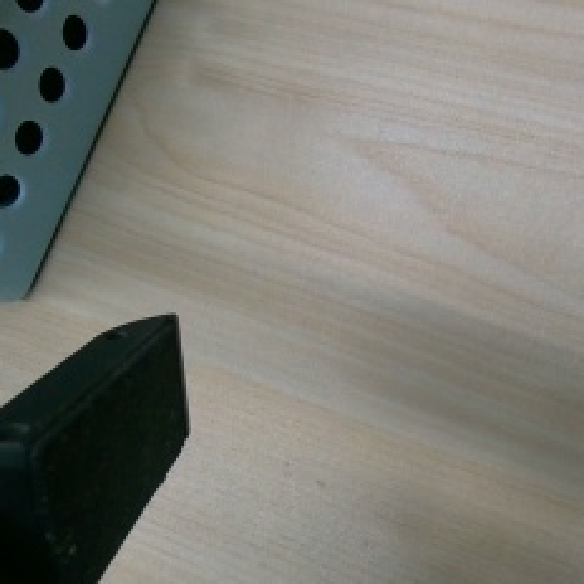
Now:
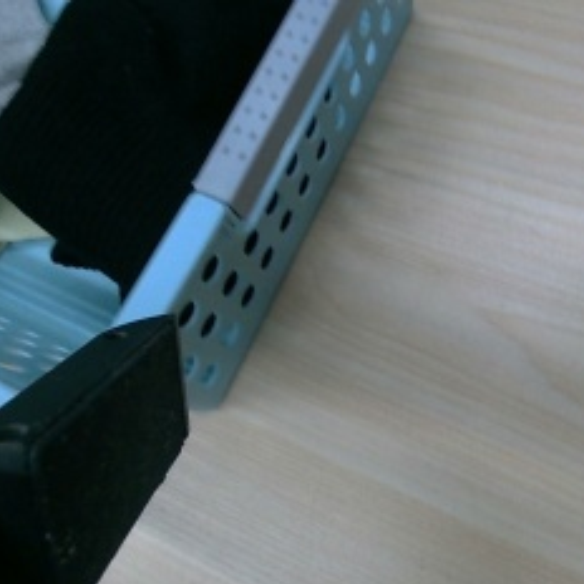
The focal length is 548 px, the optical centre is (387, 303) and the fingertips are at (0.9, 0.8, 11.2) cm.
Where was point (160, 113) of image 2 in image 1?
out of view
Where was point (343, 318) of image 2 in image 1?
[180, 169]
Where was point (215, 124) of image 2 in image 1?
out of view
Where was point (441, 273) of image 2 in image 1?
[303, 98]
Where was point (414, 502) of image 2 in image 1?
[273, 393]
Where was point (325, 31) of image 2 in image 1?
out of view
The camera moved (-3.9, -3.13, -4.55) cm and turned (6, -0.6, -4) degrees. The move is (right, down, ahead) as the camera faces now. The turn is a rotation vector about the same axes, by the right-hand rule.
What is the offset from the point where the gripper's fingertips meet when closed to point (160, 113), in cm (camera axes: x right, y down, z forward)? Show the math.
In image 1: out of view, so can't triangulate
Estimated depth ≈ 18.8 cm
Right of the camera = (x - centre x) · depth / focal length = (160 - 387) · 18.8 / 548 = -7.8 cm
Down from the camera = (y - centre y) · depth / focal length = (113 - 303) · 18.8 / 548 = -6.5 cm
Offset = (right, down, depth) - fingertips = (-7.8, -6.5, 18.8) - (0.9, 0.8, 11.2) = (-8.7, -7.3, 7.6) cm
Between the fingers? no
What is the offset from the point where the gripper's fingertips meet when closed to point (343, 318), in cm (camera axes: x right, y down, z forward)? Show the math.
In image 1: (180, 169)
Lens distortion: small
Without the rotation = (180, 169) rotated by (-6, 0.6, 4) degrees = (198, 215)
Parallax in x = 198 - 343 = -145 px
Pixels from centre = 198 - 387 = -189 px
Depth = (focal length · move right - pixels from centre · move ahead) / parallax = (548 · (-3.9) - (-189) · (-4.55)) / (-145) = (-2137.2 - 859.95) / (-145) = -2997.15 / (-145) = 20.7 cm
Right of the camera = (x - centre x) · depth / focal length = (343 - 387) · 20.7 / 548 = -1.7 cm
Down from the camera = (y - centre y) · depth / focal length = (318 - 303) · 20.7 / 548 = 0.6 cm
Offset = (right, down, depth) - fingertips = (-1.7, 0.6, 20.7) - (0.9, 0.8, 11.2) = (-2.6, -0.2, 9.5) cm
Between the fingers? no
